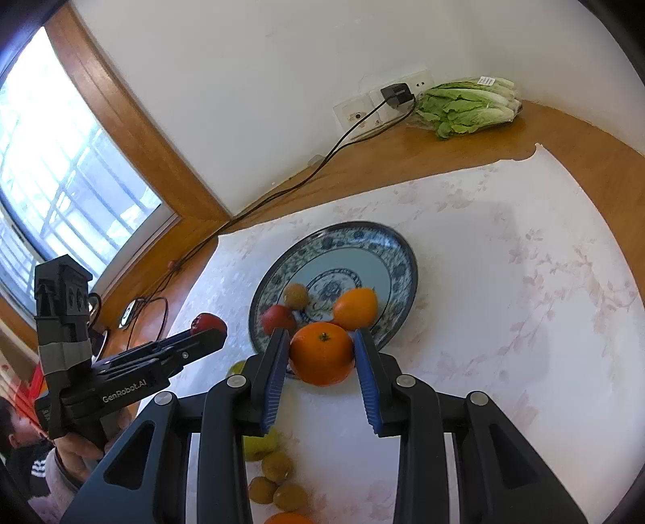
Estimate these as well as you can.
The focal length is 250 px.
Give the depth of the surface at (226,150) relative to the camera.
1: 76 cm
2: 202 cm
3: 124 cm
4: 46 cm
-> 4: 46 cm
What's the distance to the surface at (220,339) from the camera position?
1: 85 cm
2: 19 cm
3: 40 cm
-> 2: 19 cm
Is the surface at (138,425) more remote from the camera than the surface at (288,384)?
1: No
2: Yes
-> 1: No
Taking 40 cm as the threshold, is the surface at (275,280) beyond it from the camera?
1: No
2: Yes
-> 1: No
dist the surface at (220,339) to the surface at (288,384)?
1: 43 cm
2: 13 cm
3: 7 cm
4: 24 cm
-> 3: 7 cm
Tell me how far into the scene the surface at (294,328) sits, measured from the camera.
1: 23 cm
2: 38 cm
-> 1: 23 cm
